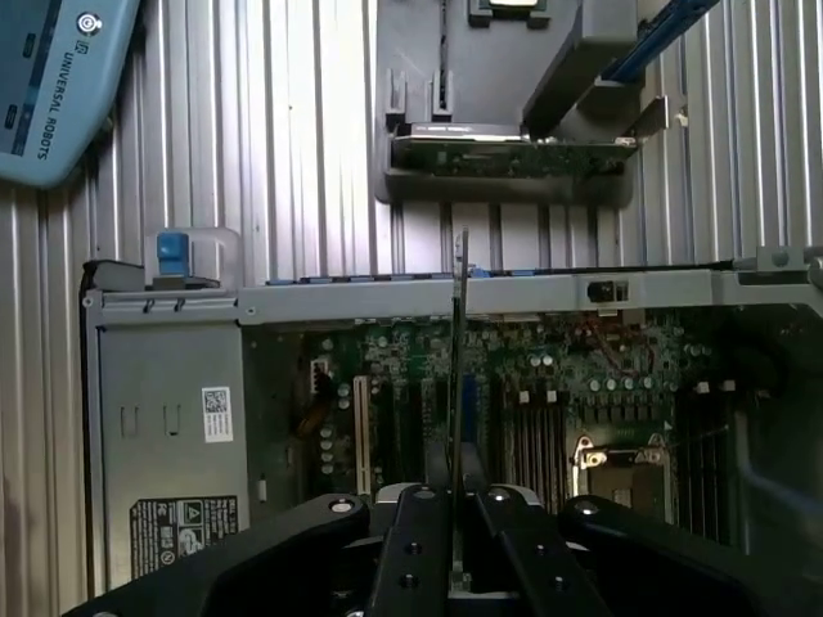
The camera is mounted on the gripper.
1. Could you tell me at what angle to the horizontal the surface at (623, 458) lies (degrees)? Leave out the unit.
4
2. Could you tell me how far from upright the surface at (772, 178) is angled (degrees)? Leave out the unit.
90
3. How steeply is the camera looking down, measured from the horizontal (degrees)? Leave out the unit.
87
